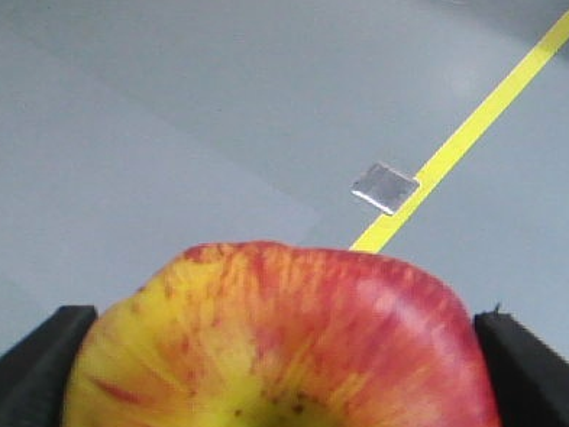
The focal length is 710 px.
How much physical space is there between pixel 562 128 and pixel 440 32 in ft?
1.459

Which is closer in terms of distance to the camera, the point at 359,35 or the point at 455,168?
the point at 455,168

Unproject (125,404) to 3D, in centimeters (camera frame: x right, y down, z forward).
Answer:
(-2.1, 2.5, 9.7)

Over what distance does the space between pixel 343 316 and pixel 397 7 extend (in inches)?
79.09

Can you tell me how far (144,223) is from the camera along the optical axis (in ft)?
5.258

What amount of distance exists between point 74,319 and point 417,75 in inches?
70.10

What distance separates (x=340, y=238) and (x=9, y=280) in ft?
2.336

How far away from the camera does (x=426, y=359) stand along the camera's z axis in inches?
3.90

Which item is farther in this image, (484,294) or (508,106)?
(508,106)

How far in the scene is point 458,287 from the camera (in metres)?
1.430

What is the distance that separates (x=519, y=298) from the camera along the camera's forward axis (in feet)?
4.604

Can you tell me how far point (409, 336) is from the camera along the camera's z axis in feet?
0.328

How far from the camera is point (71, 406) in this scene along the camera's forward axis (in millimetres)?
99

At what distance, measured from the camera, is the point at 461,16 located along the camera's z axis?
194.1cm

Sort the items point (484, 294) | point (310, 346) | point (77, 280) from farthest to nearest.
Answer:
point (77, 280)
point (484, 294)
point (310, 346)

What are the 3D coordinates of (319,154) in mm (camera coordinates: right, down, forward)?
(82, -141, 1684)

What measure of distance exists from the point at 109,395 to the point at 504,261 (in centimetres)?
144.1

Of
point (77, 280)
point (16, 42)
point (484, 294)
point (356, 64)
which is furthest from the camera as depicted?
point (16, 42)

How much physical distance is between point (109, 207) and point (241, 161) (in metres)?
0.321

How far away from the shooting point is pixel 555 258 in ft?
4.762

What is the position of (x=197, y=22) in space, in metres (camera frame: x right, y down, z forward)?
(-0.250, -0.549, 2.034)

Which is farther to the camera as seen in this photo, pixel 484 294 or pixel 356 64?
pixel 356 64

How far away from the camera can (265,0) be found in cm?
206.8
